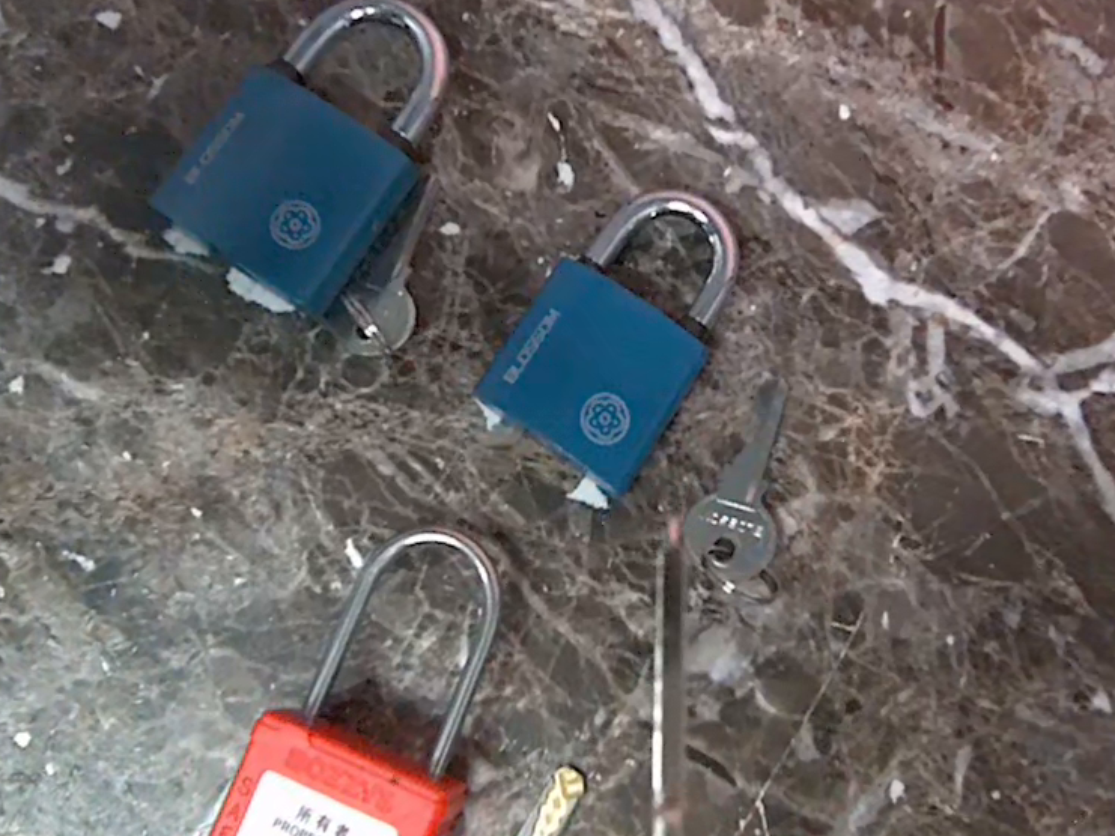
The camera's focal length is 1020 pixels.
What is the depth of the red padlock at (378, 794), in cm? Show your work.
True size: about 4.0 cm
Edge pixels: (251, 739), (451, 826)
Size in the image = sqrt((451 - 251)^2 + (826 - 739)^2) = 218 px
Distance = focal length * true size / size in the image = 1020 * 4.0 / 218 = 18.7 cm
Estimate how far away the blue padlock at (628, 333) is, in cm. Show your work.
True size: about 3.6 cm
Edge pixels: (548, 281), (695, 377)
Size in the image = sqrt((695 - 548)^2 + (377 - 281)^2) = 176 px
Distance = focal length * true size / size in the image = 1020 * 3.6 / 176 = 20.9 cm
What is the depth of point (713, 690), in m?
0.208
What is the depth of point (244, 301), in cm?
22.9
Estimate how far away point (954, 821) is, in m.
0.201
